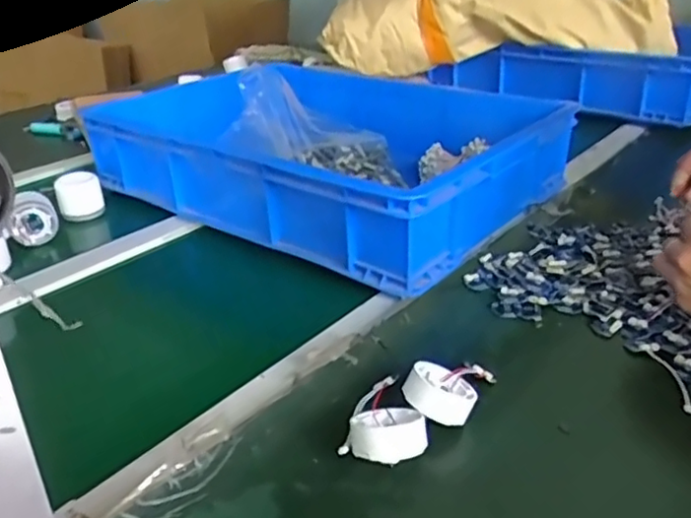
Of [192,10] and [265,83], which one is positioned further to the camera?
[192,10]

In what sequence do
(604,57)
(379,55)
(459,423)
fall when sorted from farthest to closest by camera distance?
(379,55), (604,57), (459,423)

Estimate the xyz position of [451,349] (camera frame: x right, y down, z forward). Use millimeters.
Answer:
(99, 84, 593)

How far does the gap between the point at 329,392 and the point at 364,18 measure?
2.944 ft

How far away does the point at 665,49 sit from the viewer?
1.177 m

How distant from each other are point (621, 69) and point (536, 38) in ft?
0.633

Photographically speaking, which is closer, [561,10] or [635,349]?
[635,349]

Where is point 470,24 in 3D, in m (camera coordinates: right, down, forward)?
(0.245, -0.460, 1.245)

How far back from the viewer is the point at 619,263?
0.691 metres

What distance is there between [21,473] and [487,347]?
0.394m

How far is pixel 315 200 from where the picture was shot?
0.680 meters

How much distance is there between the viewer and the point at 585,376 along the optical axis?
1.833 feet

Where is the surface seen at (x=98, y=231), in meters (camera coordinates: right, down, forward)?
(-0.356, -0.039, 0.915)

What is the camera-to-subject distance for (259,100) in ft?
3.151

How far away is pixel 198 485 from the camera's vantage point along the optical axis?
1.461 feet

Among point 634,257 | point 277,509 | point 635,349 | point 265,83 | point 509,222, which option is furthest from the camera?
point 265,83

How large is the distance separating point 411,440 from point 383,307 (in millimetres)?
198

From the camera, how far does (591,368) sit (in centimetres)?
57.0

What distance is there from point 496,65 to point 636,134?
32.5 cm

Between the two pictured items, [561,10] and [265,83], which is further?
[561,10]

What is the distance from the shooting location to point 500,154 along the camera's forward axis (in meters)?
0.705

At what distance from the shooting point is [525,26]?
4.016 feet

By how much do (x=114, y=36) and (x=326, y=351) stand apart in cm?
229.3
